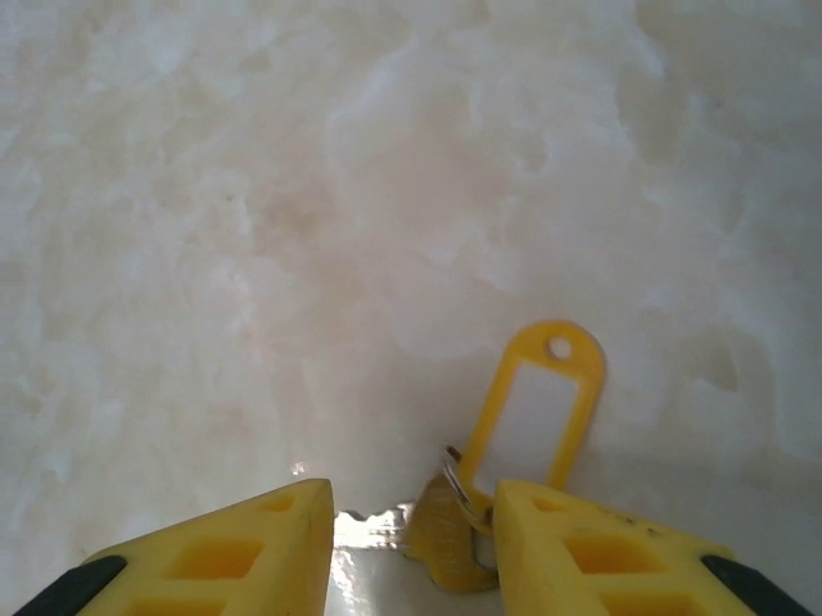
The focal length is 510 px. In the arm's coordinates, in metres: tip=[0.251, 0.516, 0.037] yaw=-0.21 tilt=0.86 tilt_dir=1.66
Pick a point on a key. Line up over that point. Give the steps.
Key: at (443, 546)
Going straight down, the gripper lands at: (445, 503)
Error right in the image: about -0.001 m
Error up in the image: about -0.009 m
Image right, in the arm's axes = (cos(yaw), sin(yaw)) = (cos(-0.21), sin(-0.21)) = (0.978, -0.208)
Image up, in the arm's axes = (-sin(yaw), cos(yaw)) = (0.208, 0.978)
Move = error right * image right + error up * image up = -0.001 * (0.978, -0.208) + (-0.009) * (0.208, 0.978) = (-0.003, -0.009) m
Goal = tip + move = (0.251, 0.516) + (-0.003, -0.009) = (0.248, 0.507) m
Length of the move = sqrt((-0.003)^2 + (-0.009)^2) = 0.009 m
Lined up before moving (within 0.02 m)? 0.009 < 0.02, so yes
